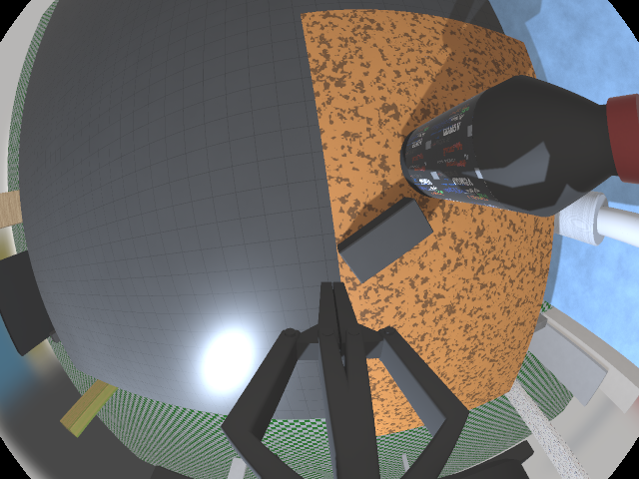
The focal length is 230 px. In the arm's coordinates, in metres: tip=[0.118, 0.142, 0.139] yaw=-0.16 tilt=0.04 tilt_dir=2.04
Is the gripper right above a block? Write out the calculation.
Block: at (384, 239)
Where the gripper would land: (329, 256)
Offset right in the picture ≈ 0.043 m
Offset up in the picture ≈ 0.023 m
Picture right, in the arm's axes = (cos(yaw), sin(yaw)) = (cos(-0.16), sin(-0.16)) = (0.987, -0.159)
Picture up, in the arm's axes = (-sin(yaw), cos(yaw)) = (0.159, 0.987)
Move = offset right * picture right + offset up * picture up = 0.043 * (0.987, -0.159) + 0.023 * (0.159, 0.987) = (0.046, 0.016) m
Goal = tip + move = (0.118, 0.142) + (0.046, 0.016) = (0.164, 0.158) m
Distance to move = sqrt(0.046^2 + 0.016^2) = 0.049 m
Lined up (within 0.02 m)? 0.049 >= 0.02, so no
